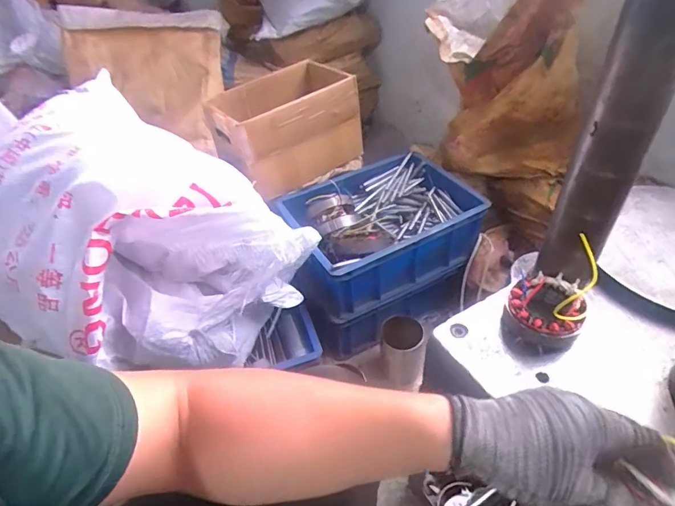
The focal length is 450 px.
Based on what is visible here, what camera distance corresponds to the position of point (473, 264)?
1.034 metres

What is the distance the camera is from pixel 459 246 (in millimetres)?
1022

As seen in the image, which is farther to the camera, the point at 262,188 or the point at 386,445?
the point at 262,188

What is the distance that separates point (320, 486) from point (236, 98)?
92.6 centimetres

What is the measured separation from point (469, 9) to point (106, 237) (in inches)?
38.69

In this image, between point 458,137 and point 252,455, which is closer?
point 252,455

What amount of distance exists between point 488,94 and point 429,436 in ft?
3.307

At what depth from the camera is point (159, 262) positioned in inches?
29.73

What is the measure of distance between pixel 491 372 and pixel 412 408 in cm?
19.9

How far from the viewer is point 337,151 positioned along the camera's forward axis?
3.680 feet

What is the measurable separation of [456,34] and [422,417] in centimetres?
100.3

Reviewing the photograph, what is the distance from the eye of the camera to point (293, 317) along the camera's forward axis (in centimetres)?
95.4

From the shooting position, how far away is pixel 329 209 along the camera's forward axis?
38.78 inches

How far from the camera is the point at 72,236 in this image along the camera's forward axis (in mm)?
661

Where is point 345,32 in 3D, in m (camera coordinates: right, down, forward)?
(0.028, -0.759, 1.548)

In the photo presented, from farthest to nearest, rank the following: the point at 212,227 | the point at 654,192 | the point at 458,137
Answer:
the point at 458,137 > the point at 654,192 > the point at 212,227

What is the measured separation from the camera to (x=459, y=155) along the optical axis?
3.901ft

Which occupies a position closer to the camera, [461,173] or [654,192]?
[654,192]

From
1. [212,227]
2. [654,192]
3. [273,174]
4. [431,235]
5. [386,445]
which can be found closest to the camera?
[386,445]

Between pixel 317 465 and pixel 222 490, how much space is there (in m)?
0.081

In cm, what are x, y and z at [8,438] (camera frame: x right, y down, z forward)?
(-17.0, 9.6, 23.2)

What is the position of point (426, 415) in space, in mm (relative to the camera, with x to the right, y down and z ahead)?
(68, 125, 345)

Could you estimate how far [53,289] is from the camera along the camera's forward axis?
68.6 cm
